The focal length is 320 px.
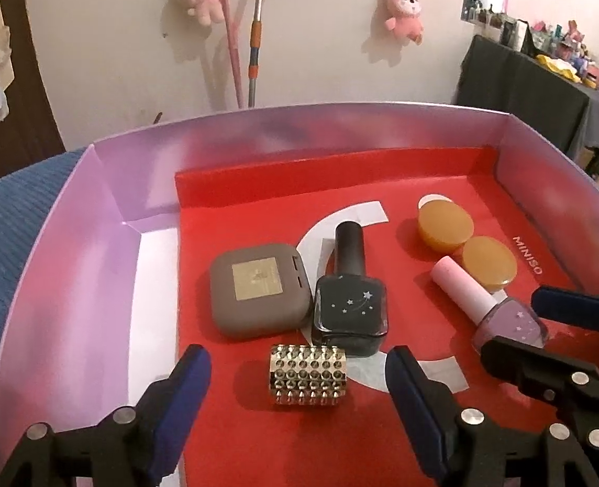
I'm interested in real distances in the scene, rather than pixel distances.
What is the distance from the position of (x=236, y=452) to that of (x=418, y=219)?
166mm

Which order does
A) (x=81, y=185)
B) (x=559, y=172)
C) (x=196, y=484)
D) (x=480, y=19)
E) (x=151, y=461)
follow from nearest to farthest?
1. (x=151, y=461)
2. (x=196, y=484)
3. (x=81, y=185)
4. (x=559, y=172)
5. (x=480, y=19)

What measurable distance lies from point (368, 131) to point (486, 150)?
113mm

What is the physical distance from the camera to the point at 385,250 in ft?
0.64

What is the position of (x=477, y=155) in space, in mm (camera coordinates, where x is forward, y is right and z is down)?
(234, 148, -76)

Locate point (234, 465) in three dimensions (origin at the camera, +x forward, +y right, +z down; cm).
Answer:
(10.8, -2.7, 9.0)

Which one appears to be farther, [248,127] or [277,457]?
[248,127]

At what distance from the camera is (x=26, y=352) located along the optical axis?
8.2 centimetres

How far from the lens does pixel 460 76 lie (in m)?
1.29

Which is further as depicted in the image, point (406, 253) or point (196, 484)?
point (406, 253)

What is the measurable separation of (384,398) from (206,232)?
14.3cm

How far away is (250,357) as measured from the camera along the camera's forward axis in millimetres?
144

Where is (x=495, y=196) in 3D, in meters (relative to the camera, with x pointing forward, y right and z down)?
(0.230, 0.161, -0.041)

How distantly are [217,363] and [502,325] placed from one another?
14.3 centimetres

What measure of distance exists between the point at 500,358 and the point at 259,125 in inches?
7.09

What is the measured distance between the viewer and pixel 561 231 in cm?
18.2

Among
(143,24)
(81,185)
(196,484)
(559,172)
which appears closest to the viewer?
(196,484)

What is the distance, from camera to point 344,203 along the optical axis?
0.722ft

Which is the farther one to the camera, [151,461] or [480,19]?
[480,19]

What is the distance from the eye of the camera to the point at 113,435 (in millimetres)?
58

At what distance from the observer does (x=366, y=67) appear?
1200 mm

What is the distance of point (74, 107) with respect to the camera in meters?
1.00

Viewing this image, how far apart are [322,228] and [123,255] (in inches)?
5.16
